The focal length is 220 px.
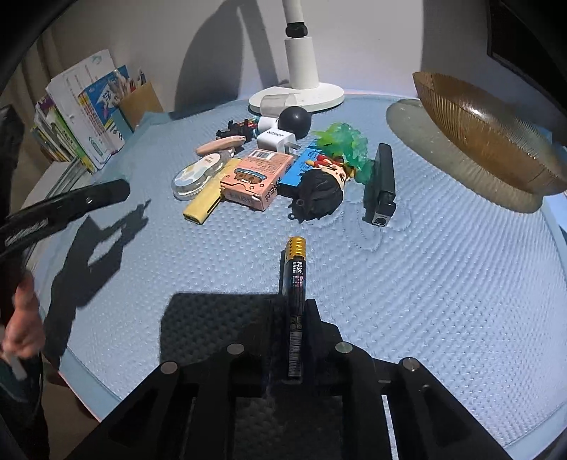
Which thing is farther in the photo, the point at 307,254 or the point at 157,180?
the point at 157,180

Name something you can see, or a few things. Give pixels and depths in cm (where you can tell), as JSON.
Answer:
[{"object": "blue mat", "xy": [443, 283], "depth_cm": 12.0}, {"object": "green translucent toy", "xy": [346, 145], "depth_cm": 15.5}, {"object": "yellow bar", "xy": [207, 198], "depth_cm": 18.2}, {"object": "black lighter", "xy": [296, 301], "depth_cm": 11.6}, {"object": "pink box", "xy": [257, 179], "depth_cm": 16.9}, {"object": "amber bowl", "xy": [486, 127]}]

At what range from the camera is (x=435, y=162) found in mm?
183

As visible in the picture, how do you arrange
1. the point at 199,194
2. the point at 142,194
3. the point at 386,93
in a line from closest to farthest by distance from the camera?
1. the point at 199,194
2. the point at 142,194
3. the point at 386,93

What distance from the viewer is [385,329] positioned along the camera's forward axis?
11.5cm

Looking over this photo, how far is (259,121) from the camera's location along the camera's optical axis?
0.23 metres

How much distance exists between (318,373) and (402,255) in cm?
10.6

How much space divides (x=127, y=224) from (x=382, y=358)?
0.903ft

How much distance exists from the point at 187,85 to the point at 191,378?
572 mm

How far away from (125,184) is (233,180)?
0.09m

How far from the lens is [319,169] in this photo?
15.5 centimetres

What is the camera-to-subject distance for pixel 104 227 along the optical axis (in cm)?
21.4

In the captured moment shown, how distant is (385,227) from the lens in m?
0.15

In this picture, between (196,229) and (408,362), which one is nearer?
(408,362)

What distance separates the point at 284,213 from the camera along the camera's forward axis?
0.17 m

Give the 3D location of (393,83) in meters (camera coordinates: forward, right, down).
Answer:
(0.302, 0.215, -0.333)

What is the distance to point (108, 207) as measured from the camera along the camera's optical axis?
0.24 metres

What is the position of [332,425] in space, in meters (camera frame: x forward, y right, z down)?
(0.090, 0.026, 0.097)
